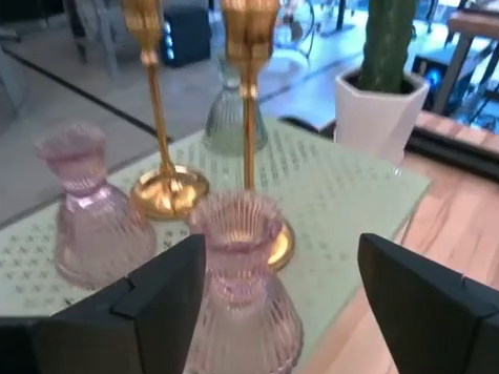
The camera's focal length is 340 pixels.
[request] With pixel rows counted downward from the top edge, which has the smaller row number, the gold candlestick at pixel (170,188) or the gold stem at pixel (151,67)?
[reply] The gold stem.
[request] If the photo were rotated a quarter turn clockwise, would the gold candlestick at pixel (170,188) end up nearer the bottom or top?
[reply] Top.
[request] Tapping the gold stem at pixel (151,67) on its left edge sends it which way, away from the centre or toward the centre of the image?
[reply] Toward the centre.
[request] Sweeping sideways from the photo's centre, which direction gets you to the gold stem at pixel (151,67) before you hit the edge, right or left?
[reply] Left.
